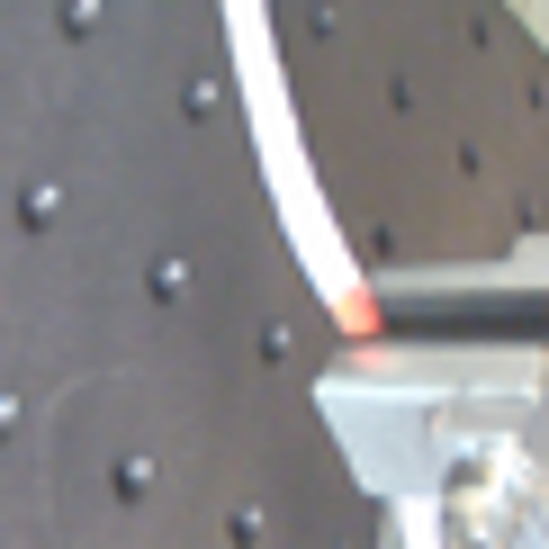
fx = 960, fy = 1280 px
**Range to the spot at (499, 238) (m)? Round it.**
0.22 m

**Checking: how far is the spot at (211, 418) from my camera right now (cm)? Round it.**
16 cm

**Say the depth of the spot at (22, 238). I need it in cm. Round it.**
14 cm

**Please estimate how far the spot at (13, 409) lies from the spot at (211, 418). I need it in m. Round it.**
0.04 m

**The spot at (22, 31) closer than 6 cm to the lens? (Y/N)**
N

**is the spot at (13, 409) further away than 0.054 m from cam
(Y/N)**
Y

